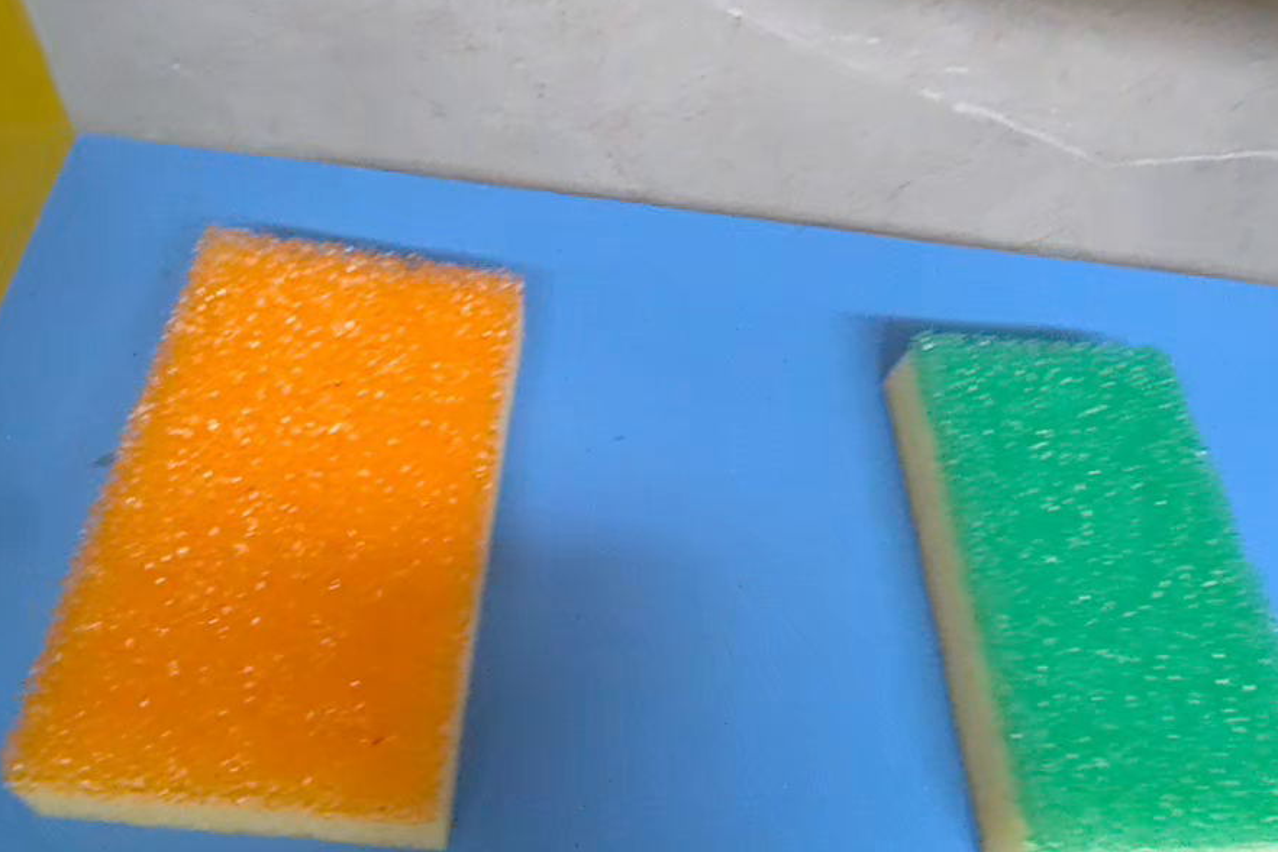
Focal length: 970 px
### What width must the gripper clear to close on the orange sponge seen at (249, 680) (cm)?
7.0 cm

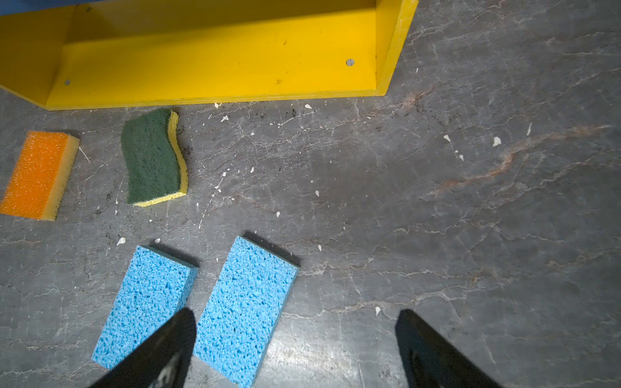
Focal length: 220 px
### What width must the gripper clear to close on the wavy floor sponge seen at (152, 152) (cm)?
7.2 cm

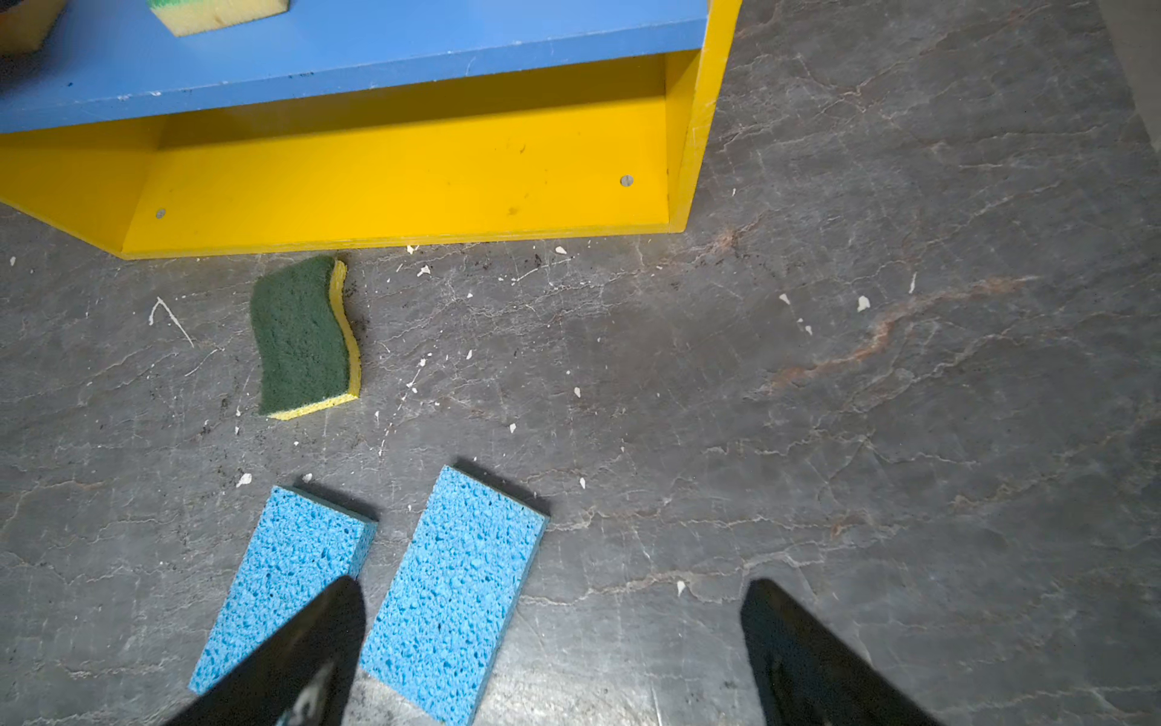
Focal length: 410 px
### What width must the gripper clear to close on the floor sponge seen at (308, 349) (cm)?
7.2 cm

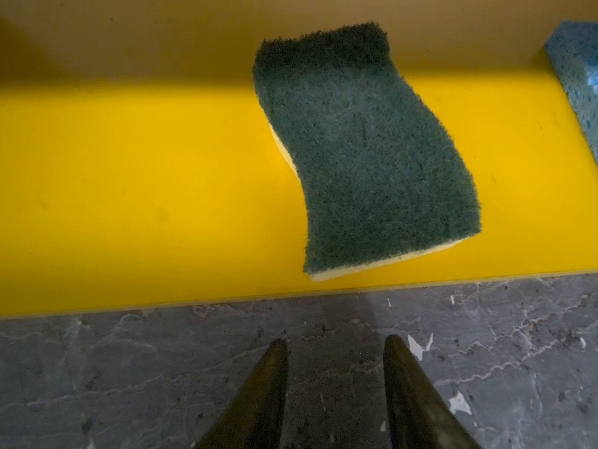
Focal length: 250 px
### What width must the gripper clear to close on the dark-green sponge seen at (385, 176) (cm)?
6.3 cm

